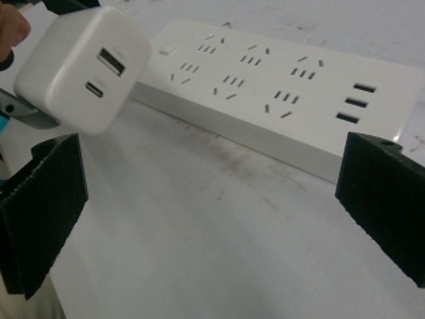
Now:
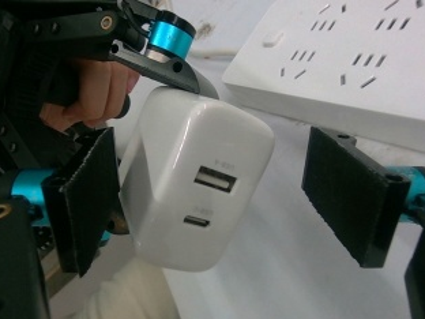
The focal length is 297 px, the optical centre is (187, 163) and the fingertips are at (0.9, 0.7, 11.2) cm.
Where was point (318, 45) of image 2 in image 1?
[201, 62]
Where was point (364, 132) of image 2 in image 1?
[224, 133]
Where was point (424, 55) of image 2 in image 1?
[265, 85]
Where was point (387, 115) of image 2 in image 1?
[240, 120]
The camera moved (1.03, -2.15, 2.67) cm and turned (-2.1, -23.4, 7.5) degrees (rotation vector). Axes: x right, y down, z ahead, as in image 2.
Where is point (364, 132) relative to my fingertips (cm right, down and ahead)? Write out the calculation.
Same point in image 1: (224, 133)
Lens distortion: small
With the camera's turn undone = (224, 133) rotated by (2.1, 23.4, -7.5) degrees = (356, 102)
Shift in y = 102 - 132 = -30 px
Pixels from centre = 102 - 163 = -61 px
Depth = (focal length · move down - pixels from centre · move ahead) / shift = (297 · (-2.15) - (-61) · 2.67) / (-30) = (-638.55 - (-162.87)) / (-30) = -475.68 / (-30) = 15.9 cm
Right of the camera = (x - centre x) · depth / focal length = (364 - 187) · 15.9 / 297 = 9.5 cm
Down from the camera = (y - centre y) · depth / focal length = (132 - 163) · 15.9 / 297 = -1.7 cm
From the fingertips = (right, down, depth) - fingertips = (9.5, -1.7, 15.9) - (0.9, 0.7, 11.2) = (8.6, -2.4, 4.7) cm
Would the fingertips close on that exact spot? no
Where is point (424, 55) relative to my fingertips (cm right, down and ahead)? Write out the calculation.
Same point in image 1: (265, 85)
Lens distortion: small
With the camera's turn undone = (265, 85) rotated by (2.1, 23.4, -7.5) degrees = (406, 33)
Shift in y = 33 - 55 = -22 px
Pixels from centre = 33 - 163 = -130 px
Depth = (focal length · move down - pixels from centre · move ahead) / shift = (297 · (-2.15) - (-130) · 2.67) / (-22) = (-638.55 - (-347.1)) / (-22) = -291.45 / (-22) = 13.2 cm
Right of the camera = (x - centre x) · depth / focal length = (424 - 187) · 13.2 / 297 = 10.5 cm
Down from the camera = (y - centre y) · depth / focal length = (55 - 163) · 13.2 / 297 = -4.8 cm
From the fingertips = (right, down, depth) - fingertips = (10.5, -4.8, 13.2) - (0.9, 0.7, 11.2) = (9.6, -5.5, 2.0) cm
Would the fingertips close on that exact spot? no
